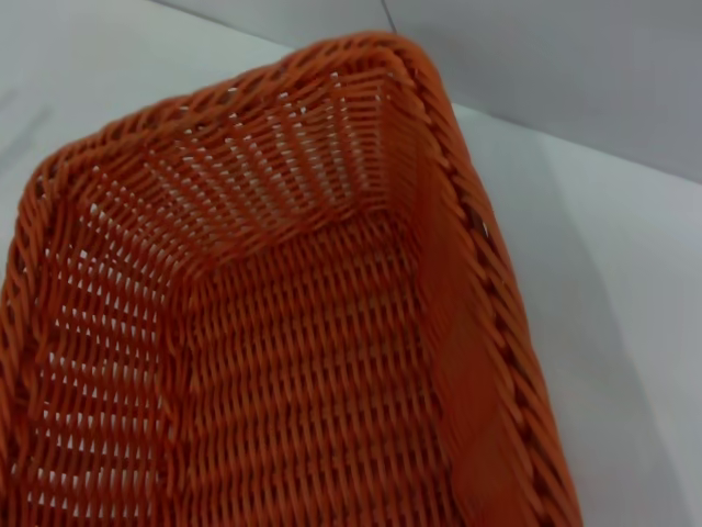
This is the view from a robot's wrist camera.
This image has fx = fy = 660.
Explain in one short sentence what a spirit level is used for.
A spirit level is used to check whether a surface is perfectly horizontal or vertical.

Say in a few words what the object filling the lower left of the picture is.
An orange-red wicker-style basket

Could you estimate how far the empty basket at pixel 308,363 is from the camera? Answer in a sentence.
The depth of the empty basket at pixel 308,363 is 31.1 cm.

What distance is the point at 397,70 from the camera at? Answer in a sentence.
The estimated depth of the point at 397,70 from the camera is 27.3 cm.

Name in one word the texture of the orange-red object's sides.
Woven

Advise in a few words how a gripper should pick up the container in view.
Grip it by the rim

